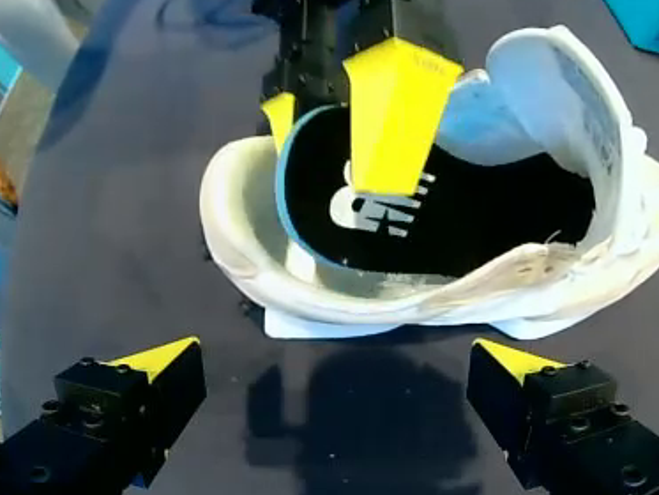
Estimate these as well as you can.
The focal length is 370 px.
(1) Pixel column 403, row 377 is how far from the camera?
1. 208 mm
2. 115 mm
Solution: 1
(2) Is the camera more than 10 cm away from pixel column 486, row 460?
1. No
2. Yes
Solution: 2
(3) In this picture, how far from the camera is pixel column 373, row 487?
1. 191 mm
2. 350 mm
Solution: 1
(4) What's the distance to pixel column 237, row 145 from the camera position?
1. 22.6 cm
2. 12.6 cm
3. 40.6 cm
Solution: 2
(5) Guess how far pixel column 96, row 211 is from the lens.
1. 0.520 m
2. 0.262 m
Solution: 2
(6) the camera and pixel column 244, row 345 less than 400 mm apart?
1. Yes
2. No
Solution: 1
